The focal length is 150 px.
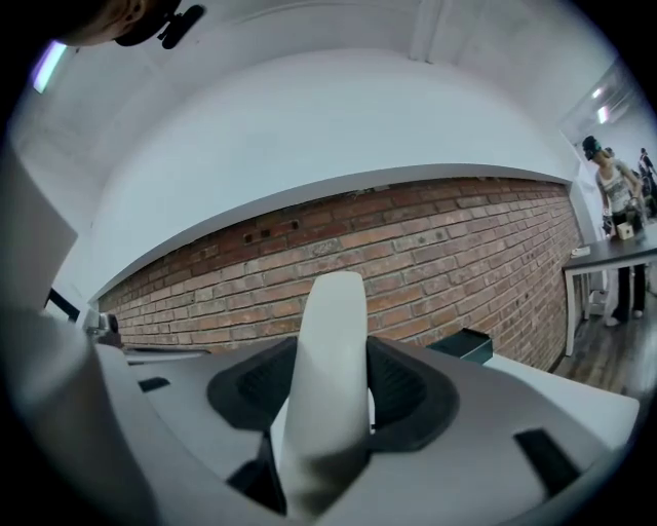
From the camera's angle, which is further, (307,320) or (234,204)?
(234,204)

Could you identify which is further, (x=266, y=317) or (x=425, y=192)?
(x=425, y=192)

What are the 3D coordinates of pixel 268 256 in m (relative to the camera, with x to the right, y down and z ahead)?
(-0.233, -0.022, 0.557)

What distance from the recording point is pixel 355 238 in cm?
54.8

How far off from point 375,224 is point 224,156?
682 millimetres

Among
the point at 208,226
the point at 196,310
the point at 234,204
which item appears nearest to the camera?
the point at 234,204

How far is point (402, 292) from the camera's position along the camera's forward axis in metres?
0.51

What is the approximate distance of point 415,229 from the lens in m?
0.54

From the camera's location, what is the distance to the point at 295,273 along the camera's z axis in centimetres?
54.0

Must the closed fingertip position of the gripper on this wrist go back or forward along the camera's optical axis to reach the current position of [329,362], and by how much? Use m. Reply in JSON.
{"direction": "back", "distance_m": 0.022}

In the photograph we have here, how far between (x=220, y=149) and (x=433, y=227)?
96.8 cm

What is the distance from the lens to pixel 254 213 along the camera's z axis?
512mm

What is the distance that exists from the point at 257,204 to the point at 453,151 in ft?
2.53

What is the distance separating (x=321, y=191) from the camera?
49.7 cm

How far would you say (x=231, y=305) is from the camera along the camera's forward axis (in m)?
0.54

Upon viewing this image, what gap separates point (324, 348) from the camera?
0.09 metres

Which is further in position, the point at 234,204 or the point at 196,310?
the point at 196,310

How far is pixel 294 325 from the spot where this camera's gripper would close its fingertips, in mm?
453

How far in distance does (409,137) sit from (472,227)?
0.46m

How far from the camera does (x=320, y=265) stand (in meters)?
0.54

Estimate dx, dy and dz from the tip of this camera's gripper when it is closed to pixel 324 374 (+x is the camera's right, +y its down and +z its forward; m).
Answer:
(0.004, 0.013, -0.027)

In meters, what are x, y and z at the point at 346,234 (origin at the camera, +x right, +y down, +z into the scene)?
(0.057, -0.099, 0.553)

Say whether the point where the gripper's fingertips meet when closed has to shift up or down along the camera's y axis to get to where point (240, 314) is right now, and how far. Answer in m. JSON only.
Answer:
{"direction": "down", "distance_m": 0.148}

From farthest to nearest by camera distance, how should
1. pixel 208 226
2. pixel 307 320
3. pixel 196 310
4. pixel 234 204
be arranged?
pixel 196 310 > pixel 208 226 > pixel 234 204 > pixel 307 320

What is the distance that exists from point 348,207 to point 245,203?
14.32 inches

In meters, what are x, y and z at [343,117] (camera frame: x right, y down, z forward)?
(0.052, -0.585, 0.491)

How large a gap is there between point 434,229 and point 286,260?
58.1 cm
